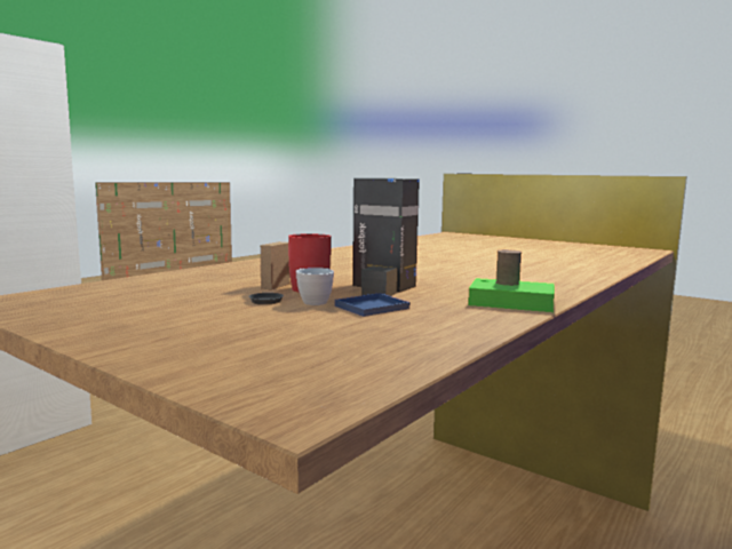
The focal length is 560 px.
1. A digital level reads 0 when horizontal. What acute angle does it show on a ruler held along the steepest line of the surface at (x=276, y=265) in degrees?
90
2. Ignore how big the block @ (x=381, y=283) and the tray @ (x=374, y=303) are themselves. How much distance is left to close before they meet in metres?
0.010
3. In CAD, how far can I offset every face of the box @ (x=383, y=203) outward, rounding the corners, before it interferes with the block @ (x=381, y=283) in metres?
0.010
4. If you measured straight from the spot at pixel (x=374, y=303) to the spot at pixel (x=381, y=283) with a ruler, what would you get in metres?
0.051
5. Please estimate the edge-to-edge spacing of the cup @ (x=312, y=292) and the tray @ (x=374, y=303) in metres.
0.014
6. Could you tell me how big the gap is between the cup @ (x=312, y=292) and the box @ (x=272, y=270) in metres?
0.091
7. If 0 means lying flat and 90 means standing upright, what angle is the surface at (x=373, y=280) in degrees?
90
